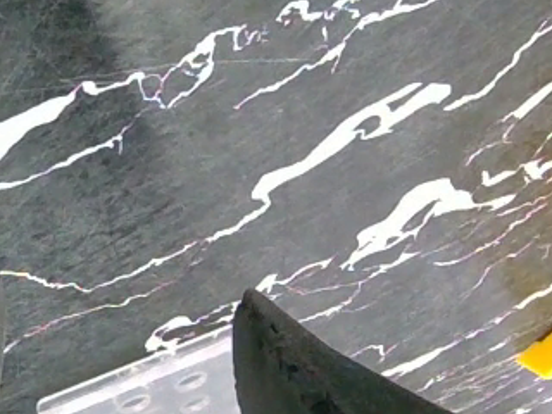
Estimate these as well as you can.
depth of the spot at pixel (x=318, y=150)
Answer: 18.0 cm
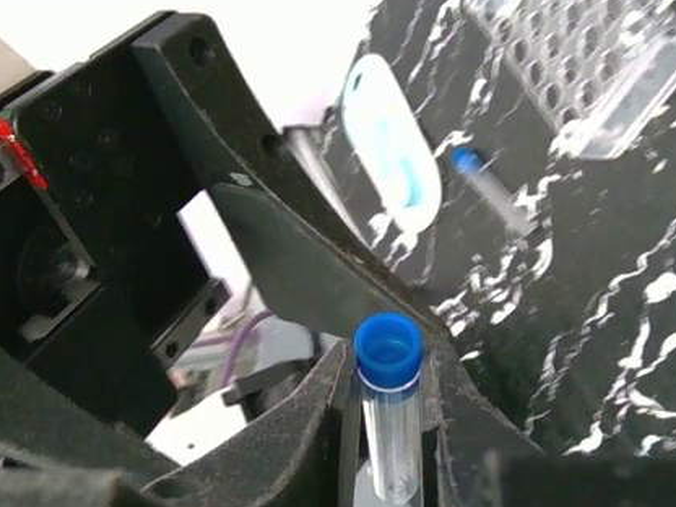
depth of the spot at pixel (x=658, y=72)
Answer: 34.2 cm
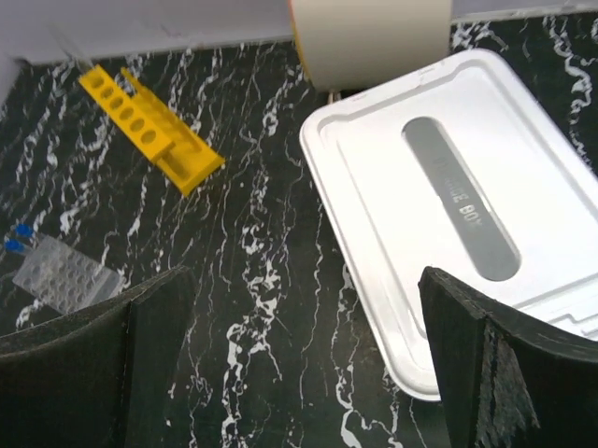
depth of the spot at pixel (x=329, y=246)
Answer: 51.3 cm
